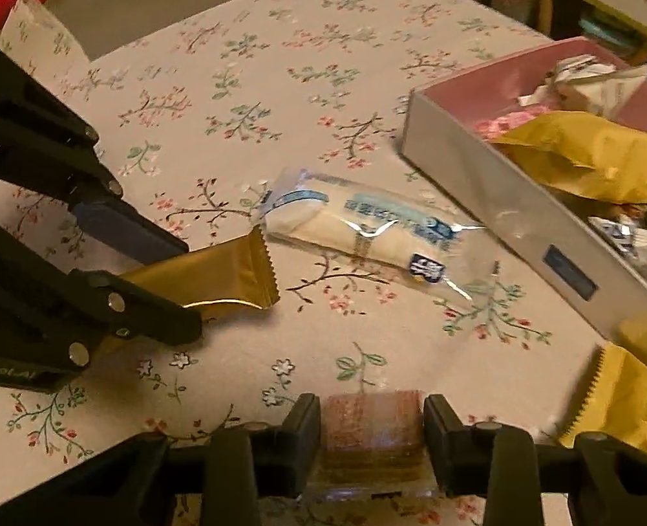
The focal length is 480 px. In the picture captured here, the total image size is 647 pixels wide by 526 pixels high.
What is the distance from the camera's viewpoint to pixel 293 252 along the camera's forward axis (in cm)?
24.5

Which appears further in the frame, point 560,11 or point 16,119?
point 560,11

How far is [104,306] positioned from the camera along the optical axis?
13.7 cm

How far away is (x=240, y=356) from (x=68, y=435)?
9.0 centimetres

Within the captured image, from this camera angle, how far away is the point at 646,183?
0.224 m

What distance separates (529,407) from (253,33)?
364 mm

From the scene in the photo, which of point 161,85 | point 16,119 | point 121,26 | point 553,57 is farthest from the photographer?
point 121,26

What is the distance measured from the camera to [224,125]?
1.013ft

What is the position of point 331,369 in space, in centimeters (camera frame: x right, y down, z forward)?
(0.3, 4.6, 20.6)

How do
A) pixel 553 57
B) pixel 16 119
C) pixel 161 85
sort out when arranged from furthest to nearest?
1. pixel 161 85
2. pixel 553 57
3. pixel 16 119

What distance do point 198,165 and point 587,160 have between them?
217 mm

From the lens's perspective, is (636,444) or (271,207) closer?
(636,444)

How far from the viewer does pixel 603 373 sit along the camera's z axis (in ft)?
0.592

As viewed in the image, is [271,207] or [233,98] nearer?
[271,207]

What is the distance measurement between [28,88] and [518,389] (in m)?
0.238

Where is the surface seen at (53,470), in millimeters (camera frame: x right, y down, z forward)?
(-122, 88, 174)

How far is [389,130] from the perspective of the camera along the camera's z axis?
0.305 meters

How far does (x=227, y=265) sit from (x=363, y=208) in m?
0.076

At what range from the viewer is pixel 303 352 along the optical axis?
211 millimetres

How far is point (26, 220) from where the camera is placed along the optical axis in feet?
0.860

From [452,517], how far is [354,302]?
108 mm

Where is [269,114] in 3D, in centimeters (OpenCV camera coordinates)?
(-3.8, -10.0, 31.5)

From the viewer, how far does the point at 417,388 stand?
0.198 metres
